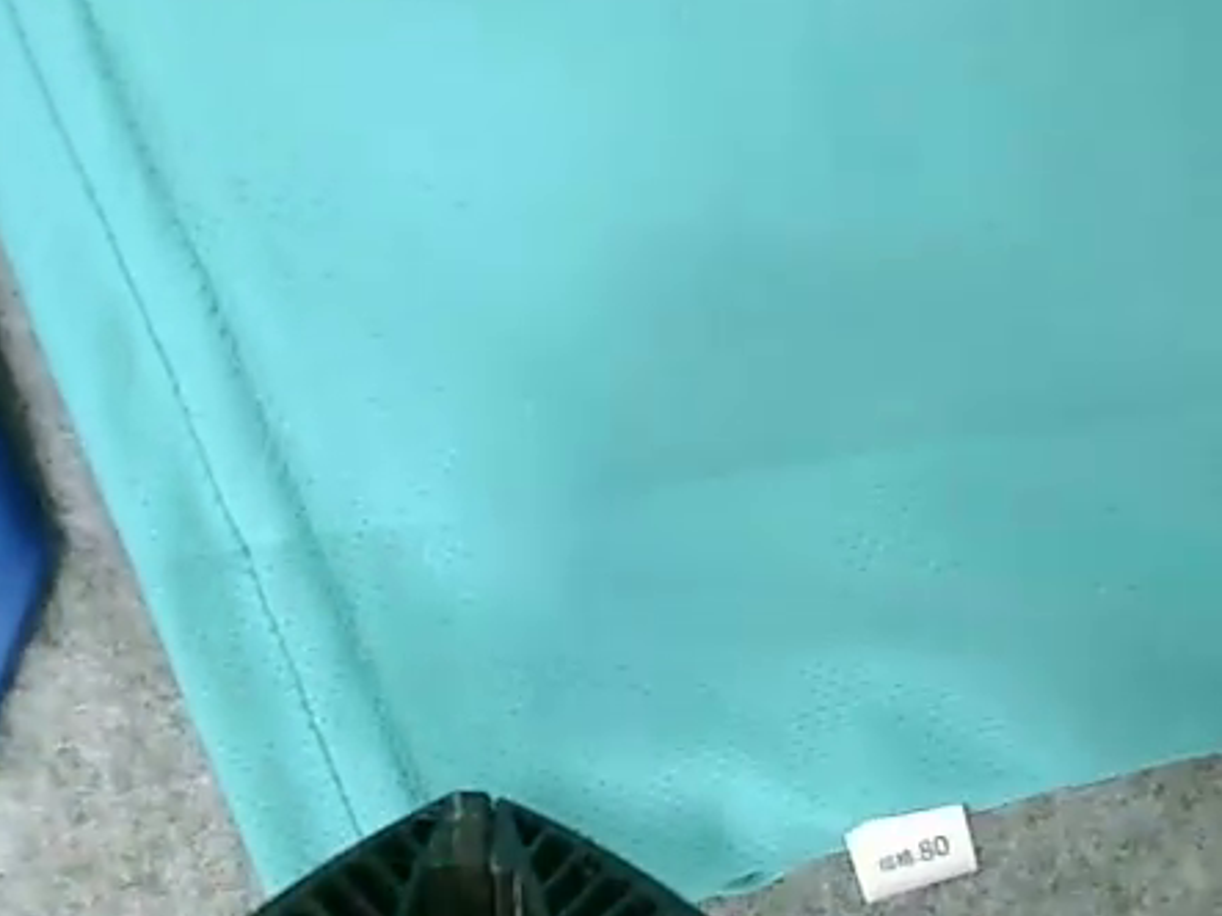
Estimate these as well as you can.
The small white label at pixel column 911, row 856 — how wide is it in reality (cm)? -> approx. 1.5 cm
